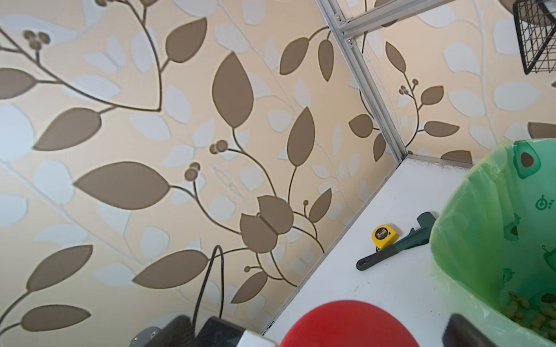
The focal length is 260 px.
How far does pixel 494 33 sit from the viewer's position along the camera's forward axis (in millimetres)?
424

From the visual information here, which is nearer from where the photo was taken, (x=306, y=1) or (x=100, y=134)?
(x=100, y=134)

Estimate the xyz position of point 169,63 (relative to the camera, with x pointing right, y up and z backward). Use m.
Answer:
(-0.222, 0.216, -0.602)

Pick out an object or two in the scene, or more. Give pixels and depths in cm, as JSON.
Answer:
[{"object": "yellow tape measure", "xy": [382, 235], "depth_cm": 64.5}]

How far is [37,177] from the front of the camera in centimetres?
55.9

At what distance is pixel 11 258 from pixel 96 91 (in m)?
0.33

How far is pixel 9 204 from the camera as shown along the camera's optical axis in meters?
0.55

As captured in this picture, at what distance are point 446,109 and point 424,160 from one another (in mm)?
191

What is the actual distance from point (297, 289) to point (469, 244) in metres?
0.59

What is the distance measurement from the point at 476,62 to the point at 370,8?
0.27 m

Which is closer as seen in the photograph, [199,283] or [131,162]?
[131,162]

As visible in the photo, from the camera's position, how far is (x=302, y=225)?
30.79 inches

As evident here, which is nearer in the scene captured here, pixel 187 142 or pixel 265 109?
pixel 187 142

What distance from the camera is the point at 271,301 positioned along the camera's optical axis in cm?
78.6

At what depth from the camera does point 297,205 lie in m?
0.77

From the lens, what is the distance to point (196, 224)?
673 mm

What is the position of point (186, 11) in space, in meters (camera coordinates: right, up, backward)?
(-0.186, 0.319, -0.598)

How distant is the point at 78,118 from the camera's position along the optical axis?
565 mm
